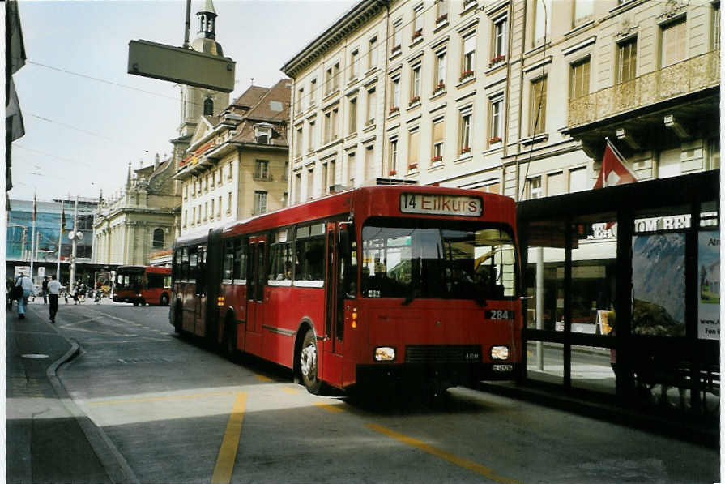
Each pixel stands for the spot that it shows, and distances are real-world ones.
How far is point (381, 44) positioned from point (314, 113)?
7.17ft

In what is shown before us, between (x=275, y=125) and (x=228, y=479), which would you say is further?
(x=275, y=125)

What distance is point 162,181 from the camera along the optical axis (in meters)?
15.9

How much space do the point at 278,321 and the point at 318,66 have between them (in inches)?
170

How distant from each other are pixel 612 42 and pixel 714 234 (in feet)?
46.6

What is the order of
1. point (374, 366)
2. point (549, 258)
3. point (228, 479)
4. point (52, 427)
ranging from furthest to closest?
point (549, 258), point (374, 366), point (52, 427), point (228, 479)

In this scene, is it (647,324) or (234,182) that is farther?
(234,182)

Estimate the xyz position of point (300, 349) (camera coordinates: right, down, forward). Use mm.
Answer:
(-864, 1492, 11141)

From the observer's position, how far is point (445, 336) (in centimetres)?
905

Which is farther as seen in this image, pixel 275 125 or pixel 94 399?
pixel 275 125

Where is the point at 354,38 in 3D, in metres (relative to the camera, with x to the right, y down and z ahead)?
(-0.12, -3.11, 12.29)

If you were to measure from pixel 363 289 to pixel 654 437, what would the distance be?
3.42 m

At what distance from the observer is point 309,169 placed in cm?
1543

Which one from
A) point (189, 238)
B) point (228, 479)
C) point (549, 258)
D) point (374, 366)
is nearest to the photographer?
point (228, 479)

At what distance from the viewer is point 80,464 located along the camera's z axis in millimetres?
6039

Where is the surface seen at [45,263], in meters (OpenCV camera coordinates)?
(-3.70, 0.25, 9.39)

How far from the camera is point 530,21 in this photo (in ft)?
77.9

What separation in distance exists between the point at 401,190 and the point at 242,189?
23.0ft

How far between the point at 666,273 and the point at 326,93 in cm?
784

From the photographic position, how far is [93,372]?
13.0m

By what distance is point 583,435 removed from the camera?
27.0 ft

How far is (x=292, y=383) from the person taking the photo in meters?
11.8

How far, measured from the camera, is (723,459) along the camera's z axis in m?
7.07
